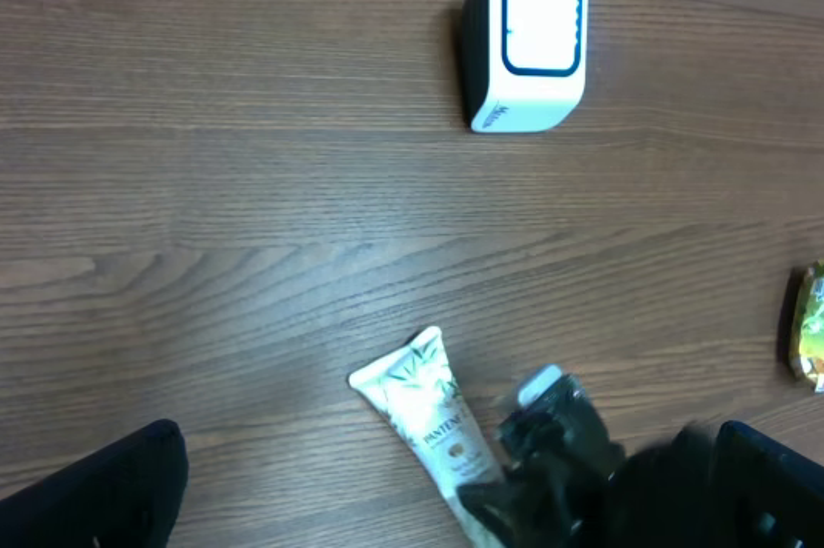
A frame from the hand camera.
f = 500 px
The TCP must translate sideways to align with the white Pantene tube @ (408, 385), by 0.023 metres left.
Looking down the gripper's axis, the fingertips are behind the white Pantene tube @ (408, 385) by 0.225 metres.
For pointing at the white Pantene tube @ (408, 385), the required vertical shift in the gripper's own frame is down.
